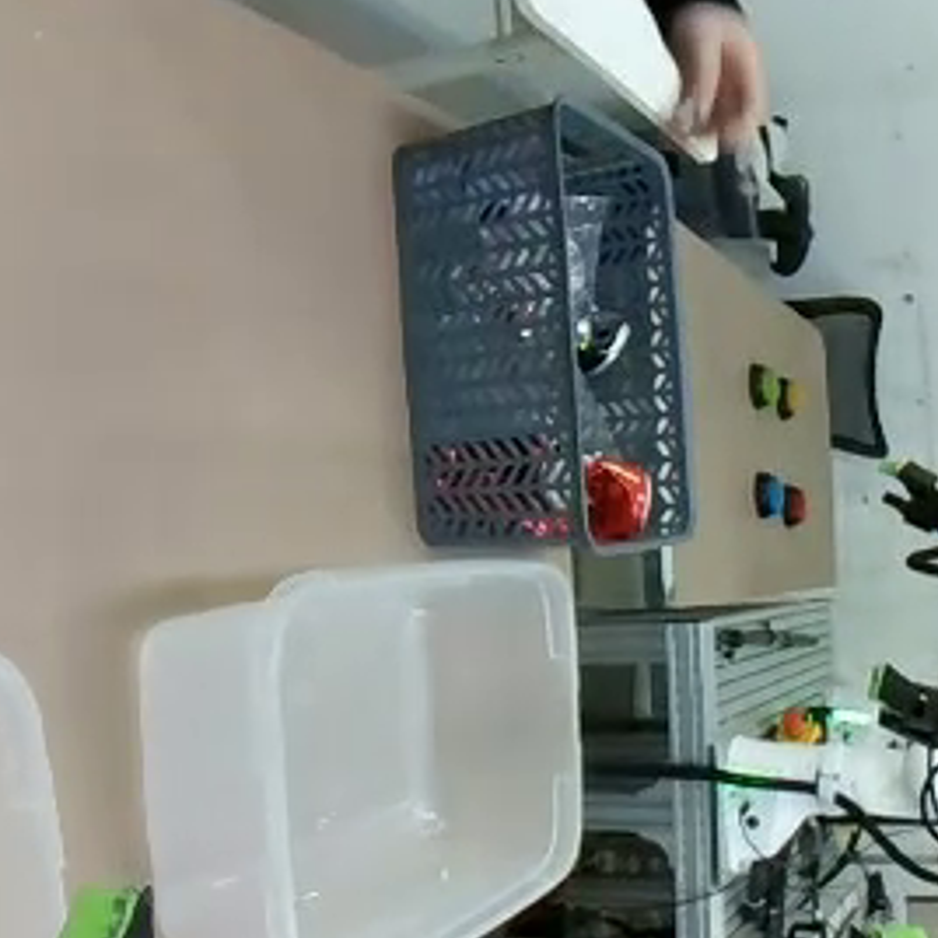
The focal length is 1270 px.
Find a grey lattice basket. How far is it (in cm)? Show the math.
Position in the image: (509, 411)
Edges: (529, 112), (556, 545)
Span in pixels = sqrt((556 - 529)**2 + (545 - 112)**2) = 434 px
Physical span ~ 27.5 cm
Depth = focal length * physical span / span in pixels = 1270 * 27.5 / 434 = 80.5 cm
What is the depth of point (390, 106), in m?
0.834
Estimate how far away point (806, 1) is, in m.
2.746
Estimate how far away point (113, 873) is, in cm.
59.8
